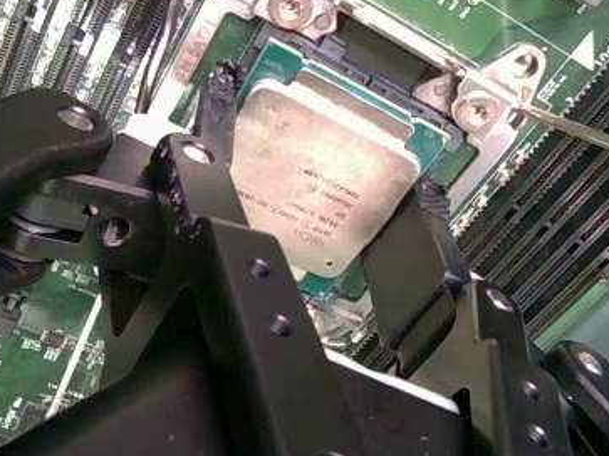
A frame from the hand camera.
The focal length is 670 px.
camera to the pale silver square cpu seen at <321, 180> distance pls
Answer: 145 millimeters
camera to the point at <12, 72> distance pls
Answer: 136 millimeters
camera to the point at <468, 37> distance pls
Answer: 139 millimeters
